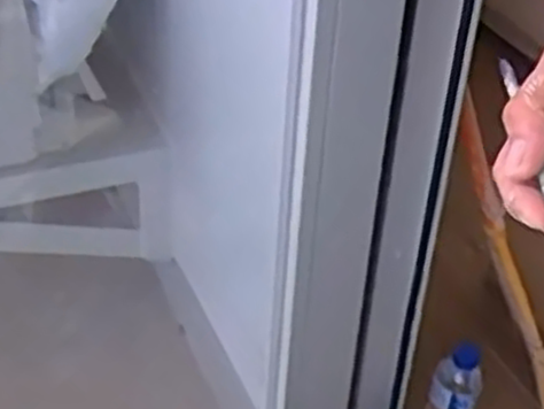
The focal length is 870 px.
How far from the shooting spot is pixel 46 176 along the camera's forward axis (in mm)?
1211

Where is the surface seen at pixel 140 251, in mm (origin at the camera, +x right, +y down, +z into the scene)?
(-205, 72, 1369)

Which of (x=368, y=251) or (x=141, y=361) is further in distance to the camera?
(x=141, y=361)

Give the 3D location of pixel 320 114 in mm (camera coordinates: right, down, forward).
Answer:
(40, -74, 716)

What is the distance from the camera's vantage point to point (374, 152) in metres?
0.77

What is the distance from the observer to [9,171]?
1.16m

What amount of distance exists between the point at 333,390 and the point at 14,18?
1.932 ft

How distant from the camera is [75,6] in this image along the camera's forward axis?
1.08 m

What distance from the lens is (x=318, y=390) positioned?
93.9 centimetres

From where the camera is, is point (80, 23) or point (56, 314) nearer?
point (80, 23)

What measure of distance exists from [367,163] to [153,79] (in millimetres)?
635

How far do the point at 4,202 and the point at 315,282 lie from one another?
561 mm

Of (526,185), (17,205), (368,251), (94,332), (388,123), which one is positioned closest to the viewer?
(526,185)

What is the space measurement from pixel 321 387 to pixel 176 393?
51.8 cm

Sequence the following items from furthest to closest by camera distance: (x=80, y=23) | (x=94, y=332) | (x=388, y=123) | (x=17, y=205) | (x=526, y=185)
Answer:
(x=94, y=332) > (x=17, y=205) > (x=80, y=23) > (x=388, y=123) > (x=526, y=185)

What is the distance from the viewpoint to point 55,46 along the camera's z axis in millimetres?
1078

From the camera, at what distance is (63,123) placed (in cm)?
120.0

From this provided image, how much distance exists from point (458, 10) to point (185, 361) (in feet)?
2.78

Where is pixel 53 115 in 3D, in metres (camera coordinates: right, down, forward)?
(-0.297, -0.121, 1.176)

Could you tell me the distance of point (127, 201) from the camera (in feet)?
4.38

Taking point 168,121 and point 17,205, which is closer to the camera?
point 17,205

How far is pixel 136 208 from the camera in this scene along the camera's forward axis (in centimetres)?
134.9

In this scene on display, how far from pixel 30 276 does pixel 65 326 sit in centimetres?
10.3
